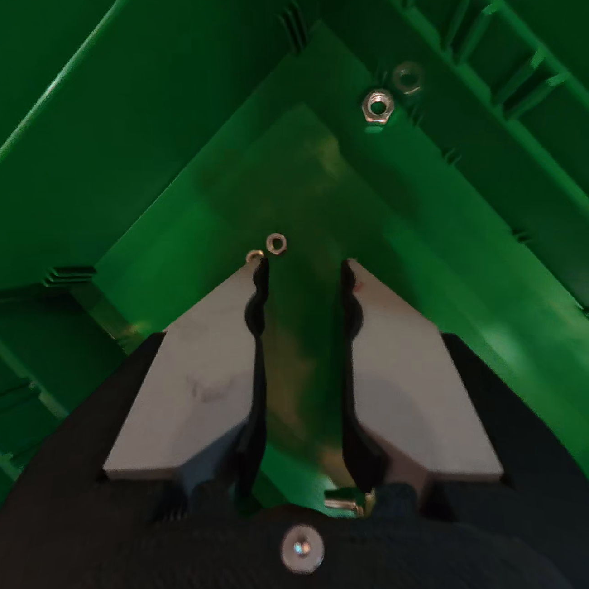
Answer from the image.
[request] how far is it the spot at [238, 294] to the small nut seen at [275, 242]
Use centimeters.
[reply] 7.4
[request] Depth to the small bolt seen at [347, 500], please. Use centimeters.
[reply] 18.3
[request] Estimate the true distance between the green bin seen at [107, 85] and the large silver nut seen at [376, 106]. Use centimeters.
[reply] 10.8
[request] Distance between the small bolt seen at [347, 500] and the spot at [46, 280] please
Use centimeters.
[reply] 18.0
